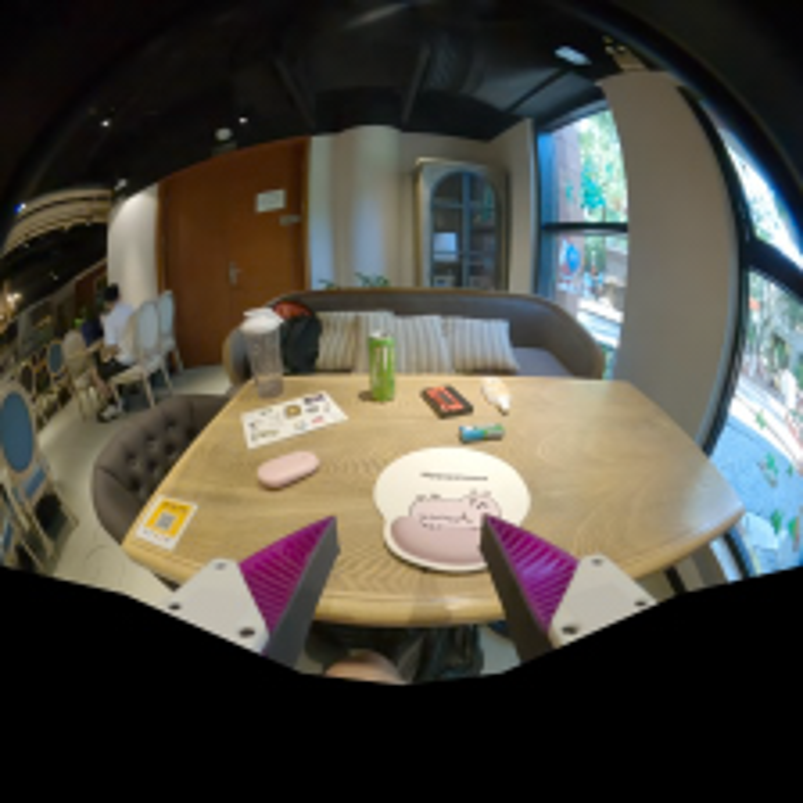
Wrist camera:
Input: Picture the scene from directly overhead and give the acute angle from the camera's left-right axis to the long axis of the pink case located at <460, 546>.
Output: 19°
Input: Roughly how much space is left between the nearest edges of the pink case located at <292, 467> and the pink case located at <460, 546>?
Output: 0.169 m
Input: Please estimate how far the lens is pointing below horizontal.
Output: 28°
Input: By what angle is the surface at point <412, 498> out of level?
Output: 2°
